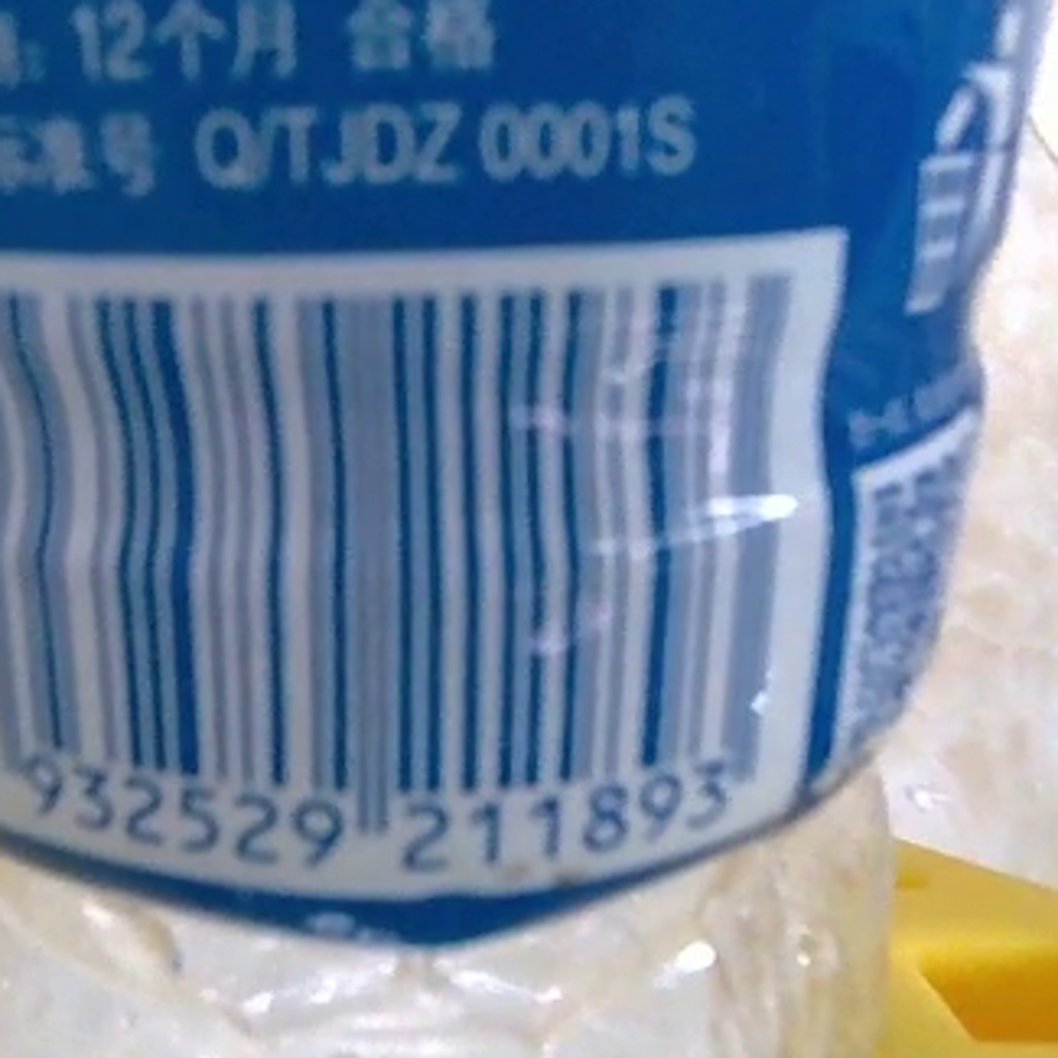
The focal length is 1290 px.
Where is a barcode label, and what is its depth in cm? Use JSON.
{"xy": [402, 577], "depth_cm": 5.5}
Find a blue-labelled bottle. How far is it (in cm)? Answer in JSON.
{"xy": [343, 115], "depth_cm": 5.2}
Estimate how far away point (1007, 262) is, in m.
0.455
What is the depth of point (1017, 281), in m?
0.455
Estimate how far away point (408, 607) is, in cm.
5.5
